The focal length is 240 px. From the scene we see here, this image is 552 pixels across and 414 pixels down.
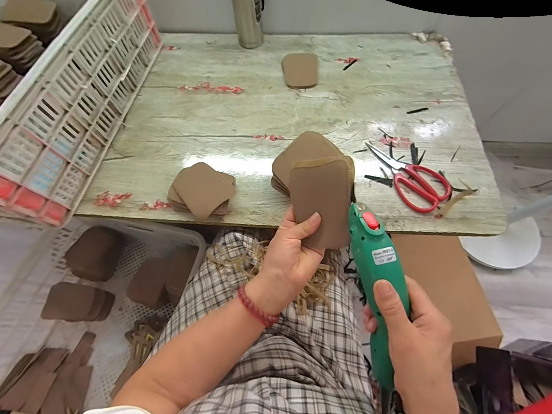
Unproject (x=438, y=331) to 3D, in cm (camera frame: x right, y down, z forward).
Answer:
(15.5, 11.9, 22.5)

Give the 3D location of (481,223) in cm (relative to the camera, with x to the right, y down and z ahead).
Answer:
(39.6, 3.2, 45.4)

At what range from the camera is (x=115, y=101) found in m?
0.57

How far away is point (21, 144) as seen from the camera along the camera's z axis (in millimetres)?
376

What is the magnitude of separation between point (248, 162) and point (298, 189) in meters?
0.22

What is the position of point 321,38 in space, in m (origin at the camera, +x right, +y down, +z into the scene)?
(0.137, -0.507, 0.709)

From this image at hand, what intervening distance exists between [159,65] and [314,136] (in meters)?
0.54

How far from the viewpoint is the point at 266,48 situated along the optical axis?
0.70m

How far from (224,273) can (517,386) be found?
33.93 inches

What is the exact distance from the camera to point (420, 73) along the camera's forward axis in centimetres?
63.1

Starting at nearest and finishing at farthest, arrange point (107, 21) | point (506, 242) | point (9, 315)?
point (107, 21) < point (9, 315) < point (506, 242)

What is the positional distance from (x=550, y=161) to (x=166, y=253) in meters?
1.81

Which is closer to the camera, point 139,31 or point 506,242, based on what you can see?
point 139,31

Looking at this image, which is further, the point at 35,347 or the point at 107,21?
the point at 35,347

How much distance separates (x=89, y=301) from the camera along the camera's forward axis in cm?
65.8

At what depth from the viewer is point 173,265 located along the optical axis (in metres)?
0.68

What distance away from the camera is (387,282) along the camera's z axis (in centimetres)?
23.7

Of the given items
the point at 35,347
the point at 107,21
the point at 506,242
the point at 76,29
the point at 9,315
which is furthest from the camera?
the point at 506,242

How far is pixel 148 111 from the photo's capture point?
0.61 meters

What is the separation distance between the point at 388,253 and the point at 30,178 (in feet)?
1.83

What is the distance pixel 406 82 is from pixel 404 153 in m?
0.24

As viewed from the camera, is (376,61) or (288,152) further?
(376,61)

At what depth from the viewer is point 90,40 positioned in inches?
18.87
